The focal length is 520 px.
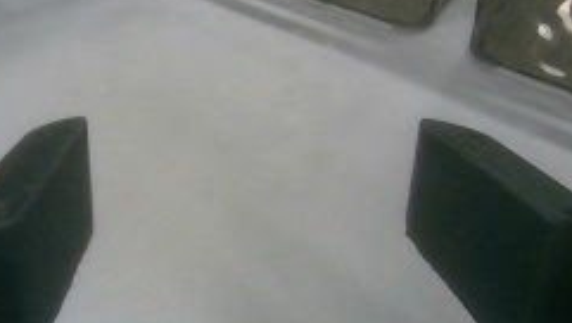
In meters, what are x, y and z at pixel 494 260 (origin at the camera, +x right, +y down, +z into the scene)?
(0.031, 0.015, 0.085)

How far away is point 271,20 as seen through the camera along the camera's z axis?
258 millimetres

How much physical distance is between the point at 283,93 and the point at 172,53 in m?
0.065

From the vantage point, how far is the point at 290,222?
0.627 feet

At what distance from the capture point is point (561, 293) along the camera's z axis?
0.077 m

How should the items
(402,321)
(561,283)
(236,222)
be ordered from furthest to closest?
(236,222)
(402,321)
(561,283)

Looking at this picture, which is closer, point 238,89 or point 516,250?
point 516,250

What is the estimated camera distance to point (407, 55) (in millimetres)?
233

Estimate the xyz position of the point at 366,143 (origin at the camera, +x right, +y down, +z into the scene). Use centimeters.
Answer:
(3.0, -0.7, 20.8)

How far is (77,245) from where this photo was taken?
87 mm

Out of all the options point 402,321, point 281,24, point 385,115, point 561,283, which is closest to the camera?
point 561,283

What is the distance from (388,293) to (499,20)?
4.37 inches

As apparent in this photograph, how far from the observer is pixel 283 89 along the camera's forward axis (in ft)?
0.753

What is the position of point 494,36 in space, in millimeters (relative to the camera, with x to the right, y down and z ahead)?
(80, -49, 212)

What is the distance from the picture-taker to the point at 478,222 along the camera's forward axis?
0.088m

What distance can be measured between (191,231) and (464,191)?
12.2 cm

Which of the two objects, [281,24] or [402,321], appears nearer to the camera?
[402,321]

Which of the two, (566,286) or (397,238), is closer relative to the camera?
(566,286)

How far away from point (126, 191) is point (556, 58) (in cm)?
16.9

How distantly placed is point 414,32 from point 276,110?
74mm

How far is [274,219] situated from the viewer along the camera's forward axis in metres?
0.192

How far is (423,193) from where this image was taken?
0.103m

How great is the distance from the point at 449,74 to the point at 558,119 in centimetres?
4.2
